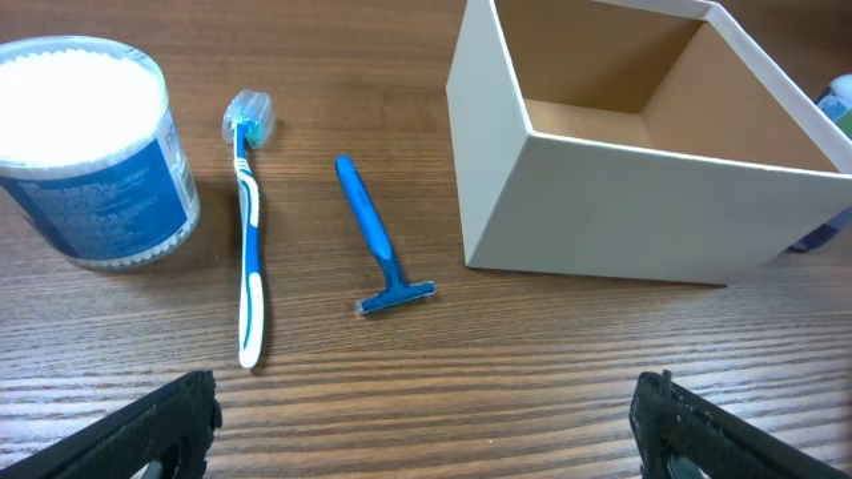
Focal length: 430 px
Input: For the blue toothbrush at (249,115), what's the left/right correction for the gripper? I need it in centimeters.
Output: 11 cm left
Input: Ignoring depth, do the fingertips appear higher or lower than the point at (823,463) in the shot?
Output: higher
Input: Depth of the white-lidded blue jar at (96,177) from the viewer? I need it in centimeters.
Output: 17 cm
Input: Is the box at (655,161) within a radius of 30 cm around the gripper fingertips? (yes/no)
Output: yes
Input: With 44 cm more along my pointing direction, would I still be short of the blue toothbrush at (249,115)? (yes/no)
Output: no
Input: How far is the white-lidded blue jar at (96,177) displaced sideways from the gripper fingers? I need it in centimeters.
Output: 13 cm left
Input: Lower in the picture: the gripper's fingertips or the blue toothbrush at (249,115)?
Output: the gripper's fingertips
